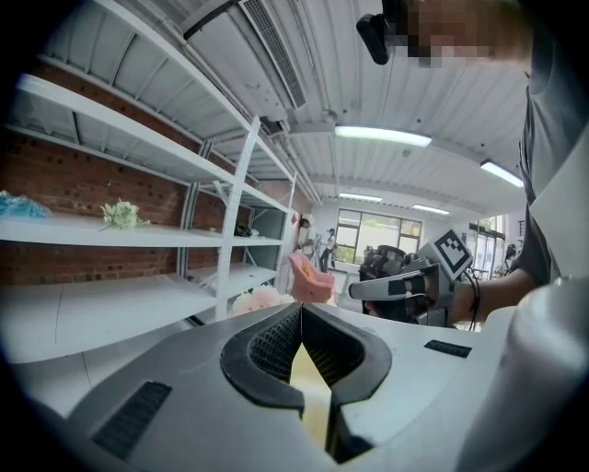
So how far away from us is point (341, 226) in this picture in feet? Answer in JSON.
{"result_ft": 18.4}
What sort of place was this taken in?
An indoor room like a workshop or lab
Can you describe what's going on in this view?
A gripper with dark, textured fingers is in the foreground, with metal shelving against a brick wall on the left. On the right, a person in a dark top is next to a device carrying a black-and-white square marker. Windows and a pink chair can be seen farther back under bright ceiling lights.
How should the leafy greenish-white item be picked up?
Gently, with a light grip
